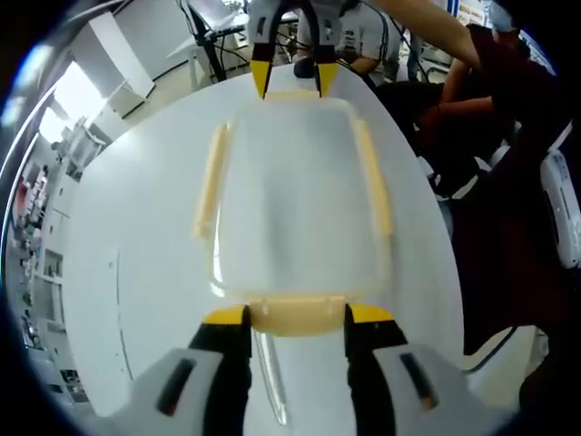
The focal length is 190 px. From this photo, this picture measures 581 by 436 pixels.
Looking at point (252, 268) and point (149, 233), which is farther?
point (149, 233)

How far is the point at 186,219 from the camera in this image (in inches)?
10.23

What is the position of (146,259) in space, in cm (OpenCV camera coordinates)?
(-24.9, 7.0, 24.6)

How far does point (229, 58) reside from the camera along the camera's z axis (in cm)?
171.3

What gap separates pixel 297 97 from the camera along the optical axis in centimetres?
19.3

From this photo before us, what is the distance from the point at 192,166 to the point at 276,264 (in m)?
0.243

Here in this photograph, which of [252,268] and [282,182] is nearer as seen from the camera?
[252,268]

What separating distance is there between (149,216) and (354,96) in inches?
17.87

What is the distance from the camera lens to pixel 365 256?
17.9 centimetres

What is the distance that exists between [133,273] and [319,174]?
34.8 cm

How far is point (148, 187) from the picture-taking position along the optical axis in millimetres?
303

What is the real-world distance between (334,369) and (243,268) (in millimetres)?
156

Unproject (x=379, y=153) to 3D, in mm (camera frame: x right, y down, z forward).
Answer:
(127, -96, 257)

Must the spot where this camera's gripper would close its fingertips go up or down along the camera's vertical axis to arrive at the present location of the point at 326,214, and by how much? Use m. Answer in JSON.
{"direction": "up", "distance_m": 0.053}

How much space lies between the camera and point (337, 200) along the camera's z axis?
8.01 inches

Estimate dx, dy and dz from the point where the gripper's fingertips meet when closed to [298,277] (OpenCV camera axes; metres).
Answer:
(0.006, 0.006, 0.051)

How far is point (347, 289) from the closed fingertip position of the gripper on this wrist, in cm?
7.2

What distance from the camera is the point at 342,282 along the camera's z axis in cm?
17.2

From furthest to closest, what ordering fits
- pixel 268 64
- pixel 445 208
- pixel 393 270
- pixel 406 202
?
pixel 445 208 > pixel 406 202 > pixel 393 270 > pixel 268 64

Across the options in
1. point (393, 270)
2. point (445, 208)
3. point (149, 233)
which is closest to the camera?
point (393, 270)

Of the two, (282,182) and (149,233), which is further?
(149,233)

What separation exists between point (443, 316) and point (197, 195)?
1.289ft

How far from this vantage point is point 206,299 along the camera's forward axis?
0.213 m

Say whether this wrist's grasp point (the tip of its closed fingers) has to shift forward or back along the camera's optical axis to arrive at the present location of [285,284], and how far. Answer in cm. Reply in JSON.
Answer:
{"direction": "forward", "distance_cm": 4.9}

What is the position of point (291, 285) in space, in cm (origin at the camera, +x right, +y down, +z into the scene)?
(-0.3, 6.4, 17.3)

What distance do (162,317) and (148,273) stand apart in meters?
0.076

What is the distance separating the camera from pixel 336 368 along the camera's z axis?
0.540 feet
